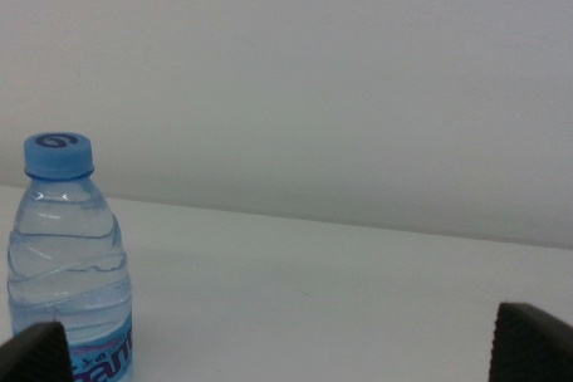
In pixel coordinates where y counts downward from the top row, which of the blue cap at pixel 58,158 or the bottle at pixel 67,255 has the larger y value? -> the bottle
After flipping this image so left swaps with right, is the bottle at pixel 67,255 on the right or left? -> right
